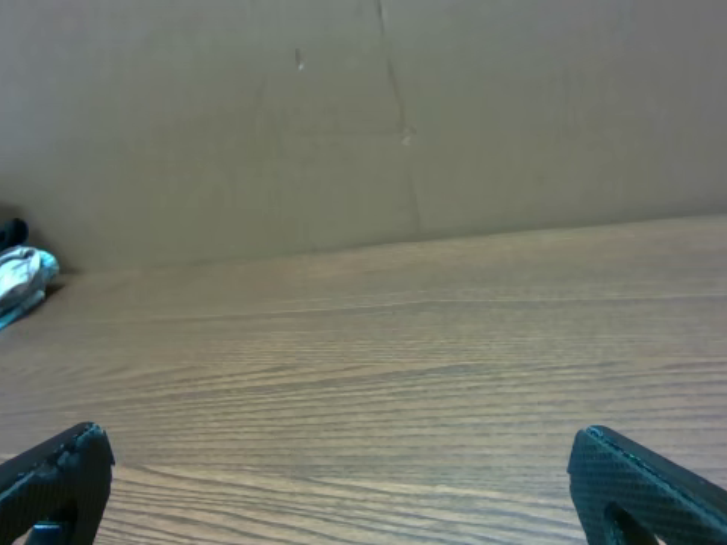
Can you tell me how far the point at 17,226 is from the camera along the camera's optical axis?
72.6 centimetres

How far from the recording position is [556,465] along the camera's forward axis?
0.304 meters

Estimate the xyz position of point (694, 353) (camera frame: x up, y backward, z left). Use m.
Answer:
(-0.059, -0.369, -0.242)

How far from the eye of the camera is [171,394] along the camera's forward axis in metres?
0.443

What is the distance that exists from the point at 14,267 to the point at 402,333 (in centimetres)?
56.4

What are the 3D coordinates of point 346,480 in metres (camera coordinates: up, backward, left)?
(-0.137, -0.322, 0.012)

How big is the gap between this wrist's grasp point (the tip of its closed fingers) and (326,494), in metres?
0.246

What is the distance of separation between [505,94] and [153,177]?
18.42 inches

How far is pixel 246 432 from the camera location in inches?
14.94

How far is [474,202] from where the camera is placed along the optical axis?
60.8cm

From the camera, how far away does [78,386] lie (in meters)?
0.484

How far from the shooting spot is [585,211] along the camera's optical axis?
59.0cm

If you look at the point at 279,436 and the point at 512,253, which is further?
the point at 512,253

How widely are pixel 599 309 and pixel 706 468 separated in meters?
0.174

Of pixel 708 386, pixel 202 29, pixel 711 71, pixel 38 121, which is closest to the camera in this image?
pixel 708 386

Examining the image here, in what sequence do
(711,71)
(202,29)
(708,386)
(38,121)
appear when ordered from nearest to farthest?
1. (708,386)
2. (711,71)
3. (202,29)
4. (38,121)

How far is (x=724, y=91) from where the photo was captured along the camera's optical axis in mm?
506

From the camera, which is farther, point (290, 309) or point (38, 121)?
point (38, 121)

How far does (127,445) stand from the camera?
0.389 m

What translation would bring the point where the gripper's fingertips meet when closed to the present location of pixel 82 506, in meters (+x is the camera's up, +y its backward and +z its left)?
(-0.007, 0.012, 0.044)

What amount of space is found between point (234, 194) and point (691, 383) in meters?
0.540

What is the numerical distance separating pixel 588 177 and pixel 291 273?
372mm

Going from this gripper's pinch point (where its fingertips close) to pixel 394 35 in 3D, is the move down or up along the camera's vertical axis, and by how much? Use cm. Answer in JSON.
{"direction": "up", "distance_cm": 28.9}

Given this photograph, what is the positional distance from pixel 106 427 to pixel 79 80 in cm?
45.5

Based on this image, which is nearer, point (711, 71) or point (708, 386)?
point (708, 386)

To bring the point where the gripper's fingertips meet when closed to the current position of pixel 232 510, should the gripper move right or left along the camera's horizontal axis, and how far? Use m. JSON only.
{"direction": "left", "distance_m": 0.080}

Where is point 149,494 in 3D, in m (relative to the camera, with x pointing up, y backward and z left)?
(-0.157, -0.339, 0.152)
